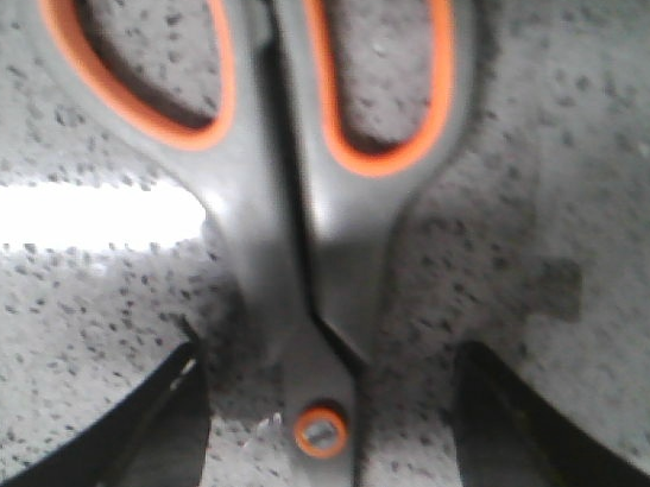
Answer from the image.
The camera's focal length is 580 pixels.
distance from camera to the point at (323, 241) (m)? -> around 0.111 metres
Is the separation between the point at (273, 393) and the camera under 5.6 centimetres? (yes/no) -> no
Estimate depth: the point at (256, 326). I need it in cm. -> around 11.9 centimetres
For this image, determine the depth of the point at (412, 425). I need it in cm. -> around 13.1 centimetres
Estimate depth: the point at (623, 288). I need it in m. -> around 0.121 metres
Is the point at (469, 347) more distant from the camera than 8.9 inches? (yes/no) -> no
